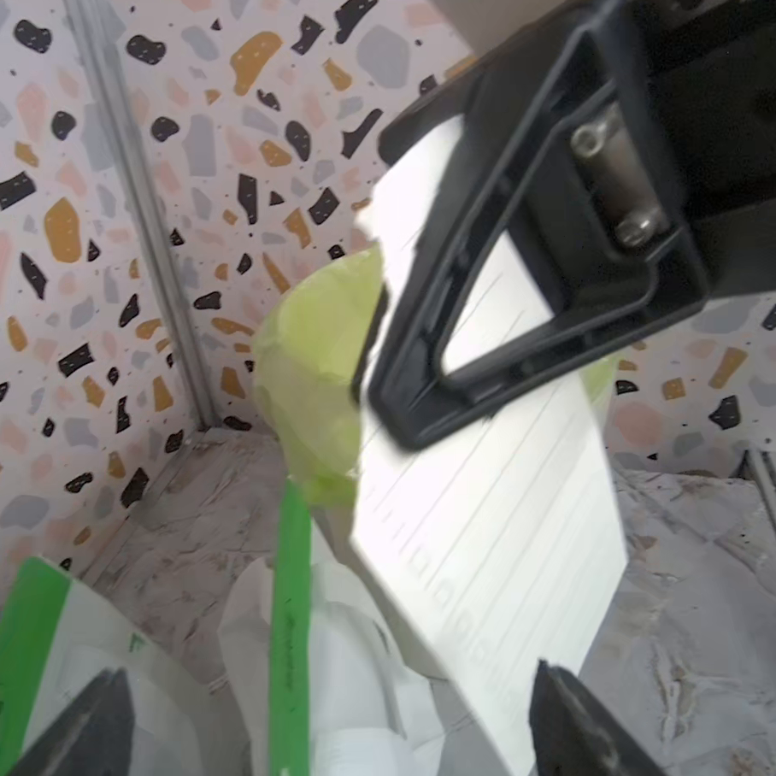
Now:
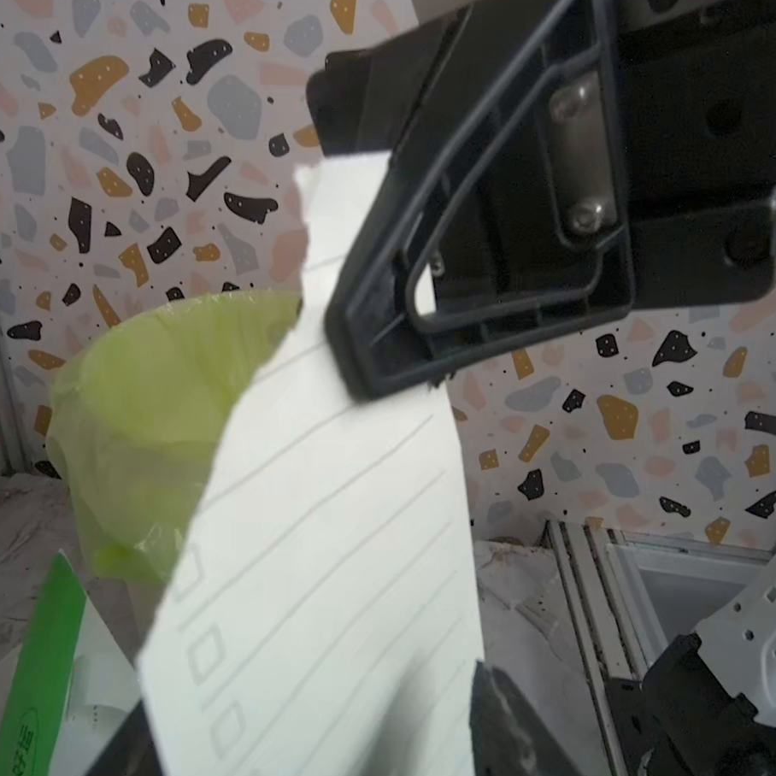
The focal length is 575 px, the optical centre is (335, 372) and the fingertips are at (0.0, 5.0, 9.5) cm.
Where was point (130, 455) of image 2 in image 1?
[332, 395]
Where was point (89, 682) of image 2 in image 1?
[325, 584]
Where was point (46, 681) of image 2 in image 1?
[297, 579]
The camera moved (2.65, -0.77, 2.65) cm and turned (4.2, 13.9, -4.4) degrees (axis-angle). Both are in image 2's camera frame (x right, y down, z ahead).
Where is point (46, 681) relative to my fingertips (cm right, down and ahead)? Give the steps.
In image 1: (297, 579)
Lens distortion: small
Corrected for the turn = (297, 579) rotated by (-4.2, -13.9, 4.4) degrees = (129, 631)
Shift in x = 129 - 46 = 83 px
Pixels from centre = 129 - 335 = -206 px
Depth = (focal length * move right - pixels from centre * move ahead) / shift = (575 * 2.65 - (-206) * 2.65) / 83 = (1523.75 - (-545.9)) / 83 = 2069.65 / 83 = 24.9 cm
Right of the camera ≈ -12.5 cm
Down from the camera ≈ 12.5 cm
From the fingertips = (right, down, depth) - fingertips = (-12.5, 12.5, 24.9) - (0.0, 5.0, 9.5) = (-12.5, 7.5, 15.4) cm
Between the fingers? no
